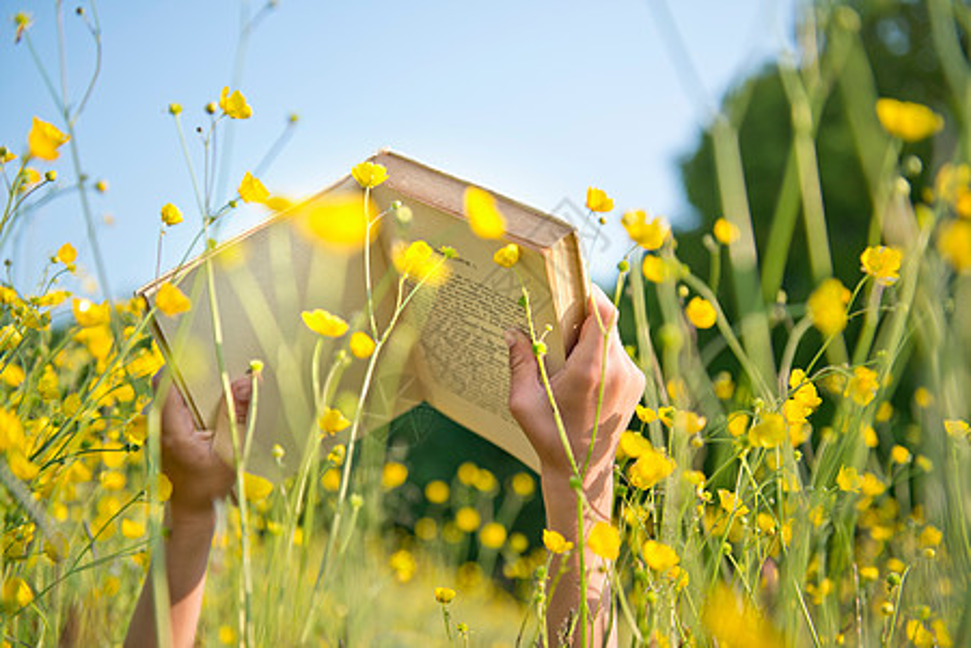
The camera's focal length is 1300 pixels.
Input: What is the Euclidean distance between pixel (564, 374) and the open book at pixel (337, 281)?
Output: 122 mm.
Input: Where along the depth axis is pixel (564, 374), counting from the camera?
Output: 568 mm.
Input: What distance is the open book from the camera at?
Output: 616 mm.
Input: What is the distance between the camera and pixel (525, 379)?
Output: 574 mm.
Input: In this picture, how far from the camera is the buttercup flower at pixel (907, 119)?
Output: 492 mm.
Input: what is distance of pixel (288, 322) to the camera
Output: 614 mm.
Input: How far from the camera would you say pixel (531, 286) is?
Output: 562 mm.
